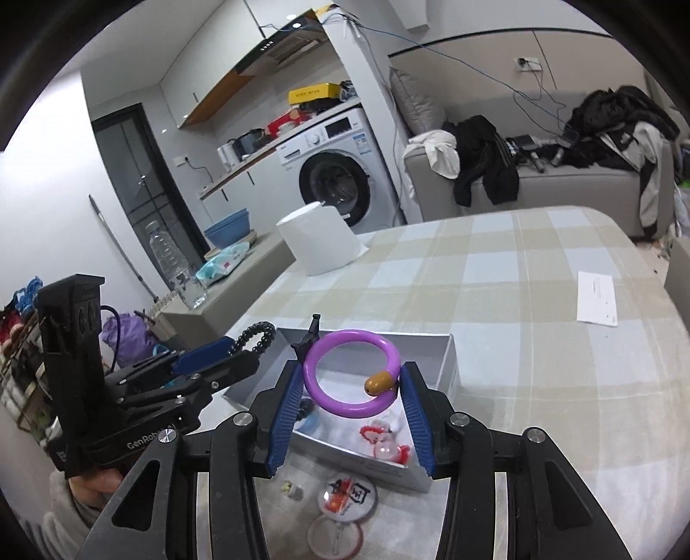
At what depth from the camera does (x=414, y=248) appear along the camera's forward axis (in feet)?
1.445

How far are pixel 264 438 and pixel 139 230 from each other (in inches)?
94.28

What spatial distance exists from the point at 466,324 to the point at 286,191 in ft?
5.517

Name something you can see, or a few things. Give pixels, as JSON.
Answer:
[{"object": "purple ring", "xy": [352, 373]}]

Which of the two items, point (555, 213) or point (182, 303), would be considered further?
point (182, 303)

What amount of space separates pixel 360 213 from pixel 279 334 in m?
1.225

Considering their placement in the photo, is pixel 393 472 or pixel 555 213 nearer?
pixel 393 472

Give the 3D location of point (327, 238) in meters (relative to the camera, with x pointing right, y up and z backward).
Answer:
(-0.046, 0.111, -0.480)

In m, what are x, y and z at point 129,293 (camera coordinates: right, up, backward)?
(-1.274, 0.033, -1.118)

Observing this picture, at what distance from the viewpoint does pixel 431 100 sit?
105.3cm

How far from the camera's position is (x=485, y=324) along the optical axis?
0.247m

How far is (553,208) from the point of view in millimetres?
369

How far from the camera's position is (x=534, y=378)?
17.5 cm

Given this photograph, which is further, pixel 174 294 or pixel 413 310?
pixel 174 294

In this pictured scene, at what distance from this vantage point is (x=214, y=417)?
0.280 meters

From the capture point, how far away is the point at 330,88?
113.4 cm

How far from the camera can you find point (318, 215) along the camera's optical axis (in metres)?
0.469

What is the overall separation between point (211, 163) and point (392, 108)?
75.85 inches
